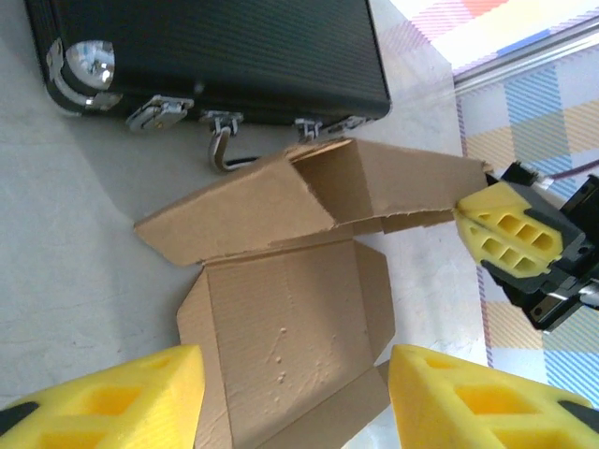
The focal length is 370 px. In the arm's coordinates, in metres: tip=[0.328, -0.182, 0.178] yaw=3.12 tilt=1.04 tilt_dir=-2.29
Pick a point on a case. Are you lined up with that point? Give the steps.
Case: at (216, 56)
Where the gripper would land if it went straight down: (77, 346)
Offset right in the image ≈ 0.029 m
Offset up in the image ≈ 0.164 m
Image right, in the arm's axes = (cos(yaw), sin(yaw)) = (cos(3.12), sin(3.12)) = (-1.000, 0.022)
Image up, in the arm's axes = (-sin(yaw), cos(yaw)) = (-0.022, -1.000)
Move = offset right · image right + offset up · image up = 0.029 · (-1.000, 0.022) + 0.164 · (-0.022, -1.000) = (-0.033, -0.163) m
Goal = tip + move = (0.328, -0.182) + (-0.033, -0.163) = (0.295, -0.345) m
Length of the move = √((-0.033)² + (-0.163)²) = 0.166 m
Lined up (within 0.02 m)? 0.166 ≥ 0.02, so no
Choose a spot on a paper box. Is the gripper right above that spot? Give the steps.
Paper box: at (282, 319)
Where the gripper would land if it went straight down: (77, 346)
Offset right in the image ≈ 0.155 m
Offset up in the image ≈ 0.016 m
Image right, in the arm's axes = (cos(yaw), sin(yaw)) = (cos(3.12), sin(3.12)) = (-1.000, 0.022)
Image up, in the arm's axes = (-sin(yaw), cos(yaw)) = (-0.022, -1.000)
Move = offset right · image right + offset up · image up = 0.155 · (-1.000, 0.022) + 0.016 · (-0.022, -1.000) = (-0.155, -0.013) m
Goal = tip + move = (0.328, -0.182) + (-0.155, -0.013) = (0.173, -0.195) m
Length of the move = √((-0.155)² + (-0.013)²) = 0.156 m
Lined up (within 0.02 m)? 0.156 ≥ 0.02, so no
